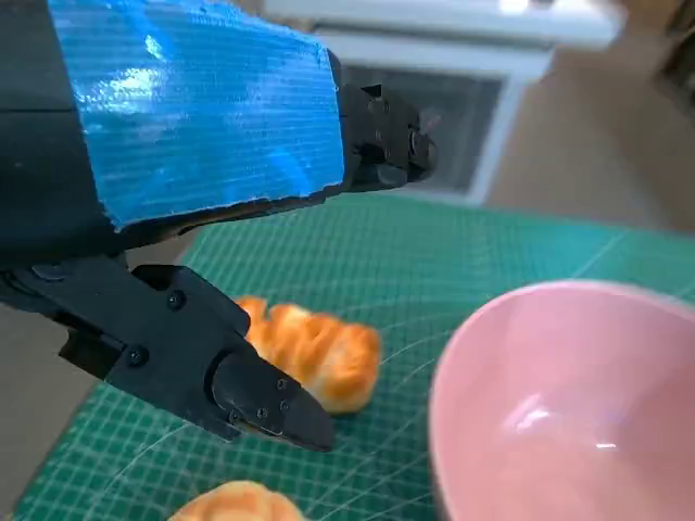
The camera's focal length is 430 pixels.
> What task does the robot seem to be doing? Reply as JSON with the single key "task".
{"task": "picking up bread, perhaps to put it in the bowl"}
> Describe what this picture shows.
A black gripper with blue tape on it is held over a green gridded mat with bread-like items and a pink bowl.
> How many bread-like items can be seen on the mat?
There are two bread-like items on the mat.
> Checking: how far is point <123, 405> from my camera right now? Roughly is fine.
27 centimetres, roughly.
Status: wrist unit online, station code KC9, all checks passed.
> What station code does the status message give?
The station code is KC9.
> Report the point-to-point distance between point <249, 442> and the roll seen at <310, 353>. Roughly is fine.
6 centimetres or so.
> Find the distance between point <223, 450> and the camera. Roughly is fine.
Point <223, 450> sits about 25 centimetres away.
